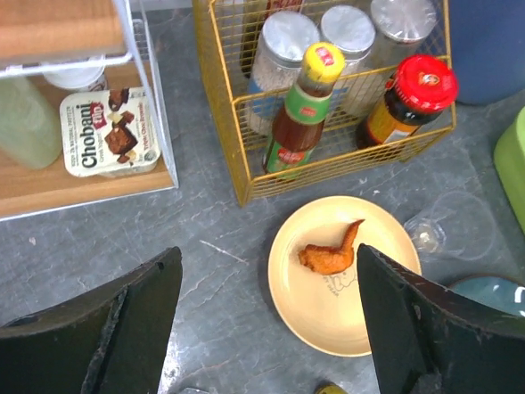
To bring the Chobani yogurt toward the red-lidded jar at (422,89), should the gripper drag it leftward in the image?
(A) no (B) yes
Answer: A
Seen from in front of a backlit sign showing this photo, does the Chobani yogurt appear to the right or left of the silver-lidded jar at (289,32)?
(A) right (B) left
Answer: B
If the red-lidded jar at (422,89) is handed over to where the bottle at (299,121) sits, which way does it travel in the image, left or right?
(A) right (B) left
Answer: B
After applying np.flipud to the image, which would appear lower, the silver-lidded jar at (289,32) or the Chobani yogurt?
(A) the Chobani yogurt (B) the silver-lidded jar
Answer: B
